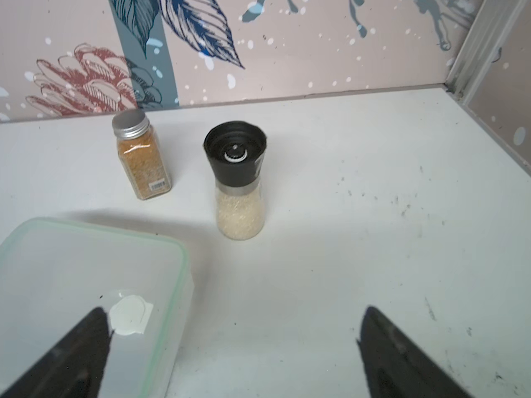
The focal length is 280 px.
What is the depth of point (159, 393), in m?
0.254
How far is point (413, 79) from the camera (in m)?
0.587
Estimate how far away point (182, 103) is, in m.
0.626
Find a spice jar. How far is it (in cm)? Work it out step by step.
Position in the image: (137, 141)
Edge pixels: (126, 110), (154, 196)
Size in pixels = √((154 − 126)² + (196 − 110)²) = 90 px
True size ≈ 11.9 cm
Distance = focal length × true size ÷ size in pixels = 280 × 11.9 ÷ 90 = 37.0 cm
